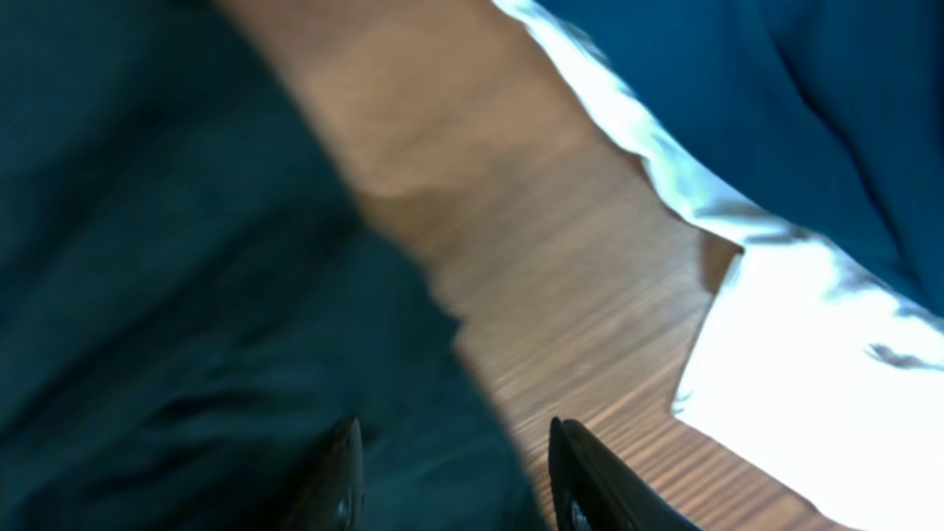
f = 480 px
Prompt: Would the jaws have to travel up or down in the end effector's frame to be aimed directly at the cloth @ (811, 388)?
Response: down

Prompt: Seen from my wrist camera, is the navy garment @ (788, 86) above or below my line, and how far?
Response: up by 5.8 centimetres

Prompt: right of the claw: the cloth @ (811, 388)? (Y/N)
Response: Y

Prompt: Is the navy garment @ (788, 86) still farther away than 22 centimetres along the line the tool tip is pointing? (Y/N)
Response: N

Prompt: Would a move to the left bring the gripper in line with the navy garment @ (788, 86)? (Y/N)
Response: N

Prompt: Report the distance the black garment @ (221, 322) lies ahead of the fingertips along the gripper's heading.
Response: 12.6 centimetres

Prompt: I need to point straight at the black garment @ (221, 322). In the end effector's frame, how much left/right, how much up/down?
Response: left by 12.0 centimetres; down by 5.1 centimetres

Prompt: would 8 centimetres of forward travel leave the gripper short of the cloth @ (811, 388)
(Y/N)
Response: Y

